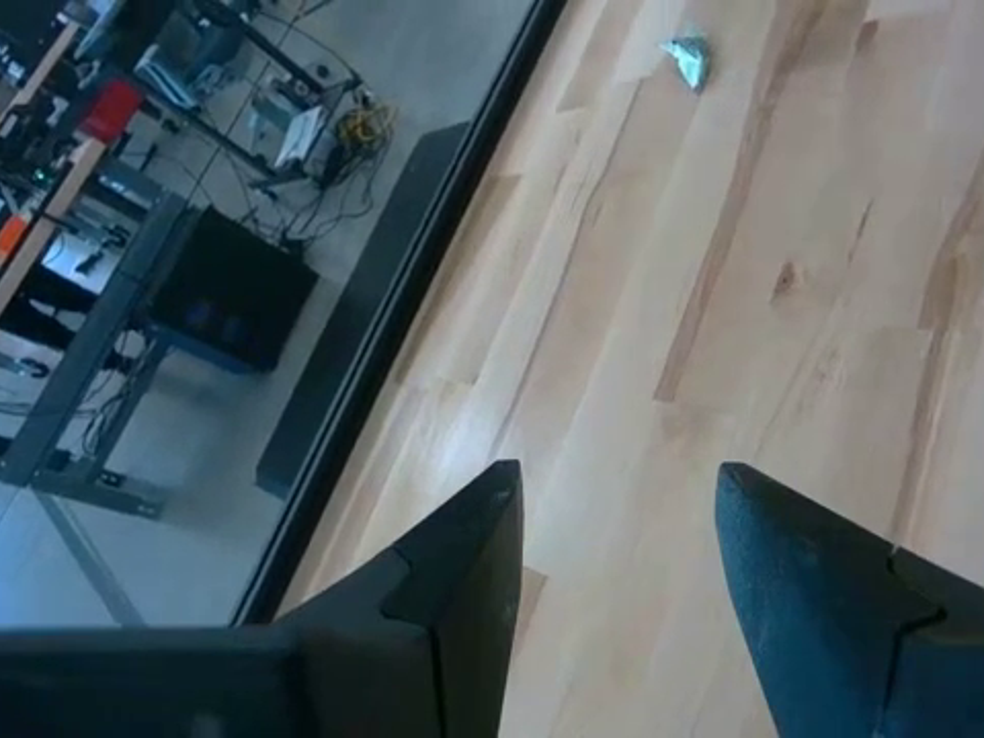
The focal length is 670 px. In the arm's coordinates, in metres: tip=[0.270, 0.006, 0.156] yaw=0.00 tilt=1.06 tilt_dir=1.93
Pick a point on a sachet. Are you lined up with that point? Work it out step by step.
Sachet: at (689, 64)
Going straight down, the gripper lands at: (850, 666)
Error right in the image ≈ -0.008 m
Error up in the image ≈ 0.333 m
Image right, in the arm's axes = (cos(yaw), sin(yaw)) = (cos(0.00), sin(0.00)) = (1.000, 0.000)
Image up, in the arm's axes = (-sin(yaw), cos(yaw)) = (0.000, 1.000)
Move = error right × image right + error up × image up = -0.008 × (1.000, 0.000) + 0.333 × (0.000, 1.000) = (-0.008, 0.333) m
New position = tip + move = (0.270, 0.006) + (-0.008, 0.333) = (0.262, 0.339) m
Length of the move = √((-0.008)² + 0.333²) = 0.333 m
Lined up (within 0.02 m)? 0.333 ≥ 0.02, so no
